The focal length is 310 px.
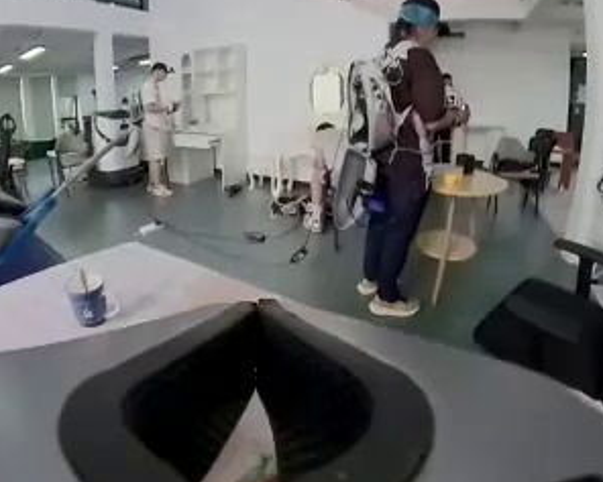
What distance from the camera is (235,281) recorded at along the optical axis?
0.786 m

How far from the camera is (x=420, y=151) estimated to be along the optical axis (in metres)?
1.356

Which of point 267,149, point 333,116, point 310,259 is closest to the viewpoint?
point 310,259

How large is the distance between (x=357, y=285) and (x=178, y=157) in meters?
3.096

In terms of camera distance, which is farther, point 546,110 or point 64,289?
point 546,110

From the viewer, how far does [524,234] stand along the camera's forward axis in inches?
106.46

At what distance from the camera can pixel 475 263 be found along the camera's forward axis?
2.311 m

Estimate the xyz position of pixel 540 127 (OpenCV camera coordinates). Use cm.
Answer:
(410.1, -164.3, 437.8)

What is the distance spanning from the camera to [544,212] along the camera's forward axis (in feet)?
10.478

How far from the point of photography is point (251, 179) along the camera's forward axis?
412.7 cm

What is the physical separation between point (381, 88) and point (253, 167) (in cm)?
308.5

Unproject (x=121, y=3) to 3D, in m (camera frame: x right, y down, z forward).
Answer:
(-3.111, -3.982, 3.702)

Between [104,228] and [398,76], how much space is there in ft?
9.248

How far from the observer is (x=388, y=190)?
4.889 feet

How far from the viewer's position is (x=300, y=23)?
9.846ft

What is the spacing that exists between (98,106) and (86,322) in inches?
191.80

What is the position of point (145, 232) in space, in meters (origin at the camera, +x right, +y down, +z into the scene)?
(-1.413, -0.024, 2.647)

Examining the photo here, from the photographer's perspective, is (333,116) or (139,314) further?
(333,116)

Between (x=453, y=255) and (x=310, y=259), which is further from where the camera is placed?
(x=310, y=259)

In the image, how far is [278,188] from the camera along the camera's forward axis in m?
3.639

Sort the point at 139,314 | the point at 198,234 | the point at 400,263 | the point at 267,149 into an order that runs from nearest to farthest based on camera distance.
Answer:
1. the point at 139,314
2. the point at 400,263
3. the point at 198,234
4. the point at 267,149

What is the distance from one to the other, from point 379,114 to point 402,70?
0.746 ft

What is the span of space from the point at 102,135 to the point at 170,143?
957mm
